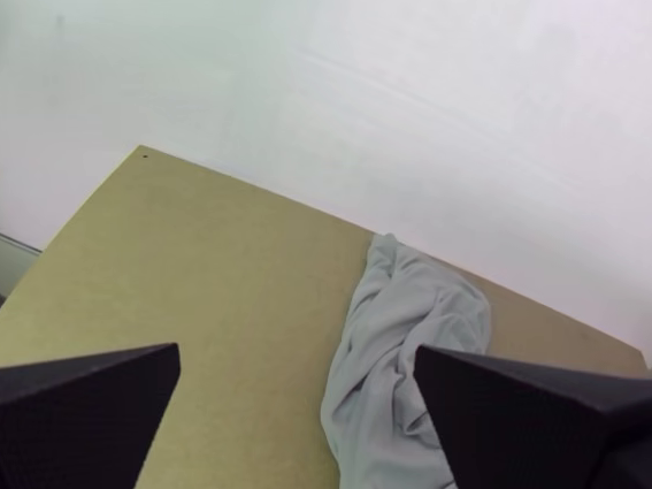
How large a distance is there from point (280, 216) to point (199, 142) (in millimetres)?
171

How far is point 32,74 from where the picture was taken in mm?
493

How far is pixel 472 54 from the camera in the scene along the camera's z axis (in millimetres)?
462

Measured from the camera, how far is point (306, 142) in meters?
0.566

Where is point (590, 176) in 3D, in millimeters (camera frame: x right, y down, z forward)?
(443, -114, 549)

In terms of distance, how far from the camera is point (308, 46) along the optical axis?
476 millimetres

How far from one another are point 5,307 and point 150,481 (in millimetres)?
233

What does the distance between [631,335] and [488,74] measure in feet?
2.609

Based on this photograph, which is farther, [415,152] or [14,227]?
[14,227]

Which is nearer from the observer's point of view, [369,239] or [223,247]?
[223,247]

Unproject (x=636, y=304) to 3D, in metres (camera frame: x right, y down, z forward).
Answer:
(0.734, 0.134, 0.714)

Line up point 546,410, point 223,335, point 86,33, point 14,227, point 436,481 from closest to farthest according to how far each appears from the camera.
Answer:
point 546,410 → point 436,481 → point 223,335 → point 86,33 → point 14,227

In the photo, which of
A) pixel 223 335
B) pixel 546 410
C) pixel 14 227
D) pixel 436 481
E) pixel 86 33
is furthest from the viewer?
pixel 14 227

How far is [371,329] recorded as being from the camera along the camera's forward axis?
0.449 m

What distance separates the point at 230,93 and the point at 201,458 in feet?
1.512

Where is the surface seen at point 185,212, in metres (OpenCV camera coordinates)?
(-0.187, -0.044, 0.509)

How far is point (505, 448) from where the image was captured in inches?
2.51

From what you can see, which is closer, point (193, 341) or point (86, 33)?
point (193, 341)

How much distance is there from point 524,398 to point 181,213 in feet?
1.647

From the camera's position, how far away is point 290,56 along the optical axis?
48.7 cm

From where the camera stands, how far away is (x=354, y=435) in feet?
1.126

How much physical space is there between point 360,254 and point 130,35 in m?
0.473

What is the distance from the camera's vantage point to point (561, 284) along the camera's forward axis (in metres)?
0.695
